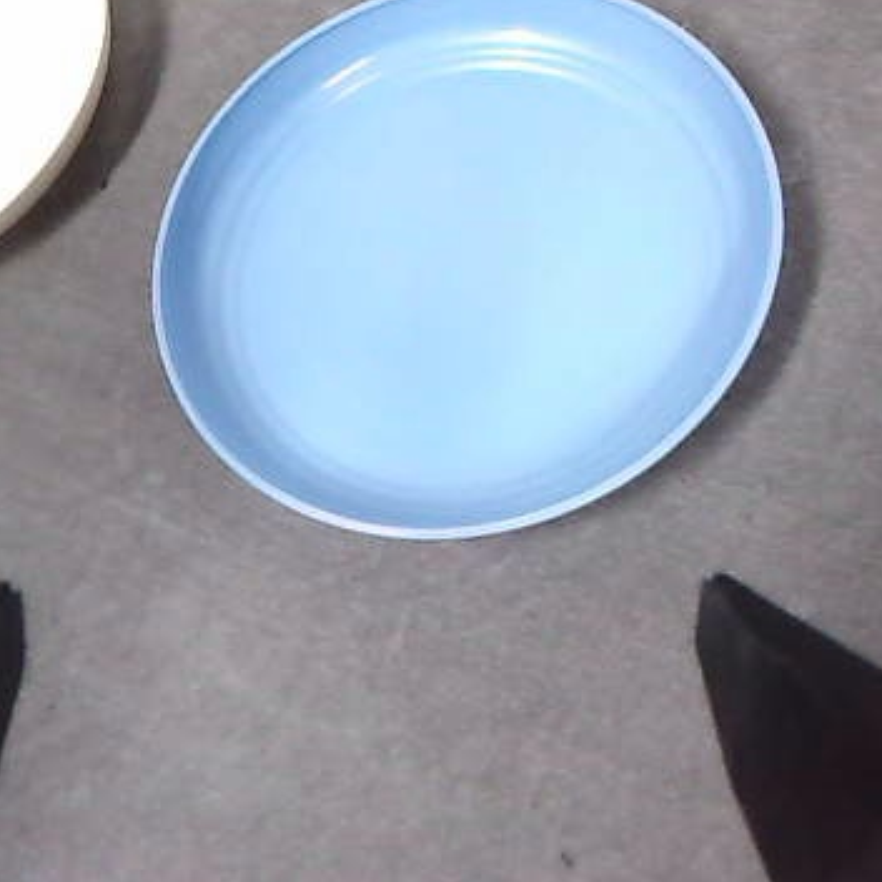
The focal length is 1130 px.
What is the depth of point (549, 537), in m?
0.34
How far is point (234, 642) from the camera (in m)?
0.35
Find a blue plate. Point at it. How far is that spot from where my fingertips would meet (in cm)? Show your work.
Where the fingertips would meet: at (369, 616), depth ≈ 12.3 cm
Blue plate: at (467, 271), depth ≈ 37.1 cm
Forward = object depth - fingertip depth = 37.1 - 12.3 = 24.8 cm
Right of the fingertips ≈ 3.4 cm
Down from the fingertips ≈ -5.4 cm
Total distance = √(forward² + right² + down²) = √(24.8² + 3.4² + (-5.4)²) = 25.6 cm
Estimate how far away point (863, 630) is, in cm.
30.2
